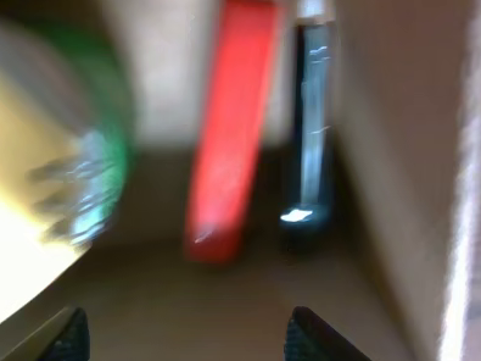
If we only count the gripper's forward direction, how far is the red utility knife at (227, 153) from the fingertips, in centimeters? Looks like 7.1 cm.
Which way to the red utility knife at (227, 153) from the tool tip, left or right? I'm going with right.
